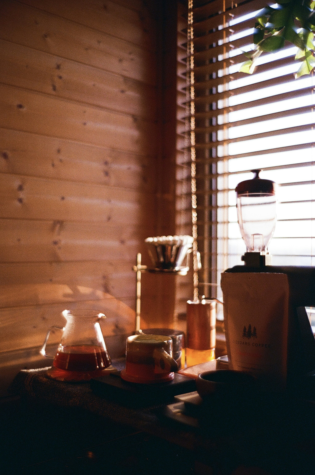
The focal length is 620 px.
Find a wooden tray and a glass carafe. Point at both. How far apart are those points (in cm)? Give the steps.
Wooden tray: pixel (141, 390), depth ≈ 105.3 cm
Glass carafe: pixel (79, 348), depth ≈ 117.4 cm
Difference in the image plane ≈ 13.0 cm
Depth difference = 117.4 - 105.3 = 12.1 cm
Straight-line distance = sqrt(difference in the image plane^2 + depth difference^2) = sqrt(13.0^2 + 12.1^2) = 17.8 cm
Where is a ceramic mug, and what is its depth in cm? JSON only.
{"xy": [149, 359], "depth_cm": 109.0}
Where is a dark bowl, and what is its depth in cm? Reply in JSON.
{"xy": [223, 383], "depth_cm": 96.0}
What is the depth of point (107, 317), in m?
1.649
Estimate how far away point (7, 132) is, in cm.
144.5
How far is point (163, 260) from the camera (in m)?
1.434
